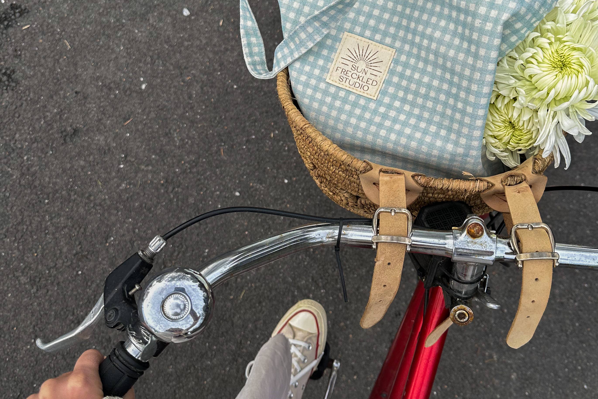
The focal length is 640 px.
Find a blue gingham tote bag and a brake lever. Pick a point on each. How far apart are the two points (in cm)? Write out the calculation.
Blue gingham tote bag: at (392, 29), depth ≈ 79.2 cm
Brake lever: at (113, 299), depth ≈ 64.3 cm
Difference across the image ≈ 42.3 cm
Depth difference = 79.2 − 64.3 = 14.9 cm
Straight-line distance = √(difference across the image² + depth difference²) = √(42.3² + 14.9²) = 44.8 cm
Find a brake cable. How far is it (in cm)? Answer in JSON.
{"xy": [258, 211], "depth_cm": 73.3}
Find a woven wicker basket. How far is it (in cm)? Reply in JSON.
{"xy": [351, 169], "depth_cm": 77.2}
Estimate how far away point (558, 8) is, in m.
0.721
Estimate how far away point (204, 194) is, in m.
1.241
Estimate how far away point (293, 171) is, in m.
1.244
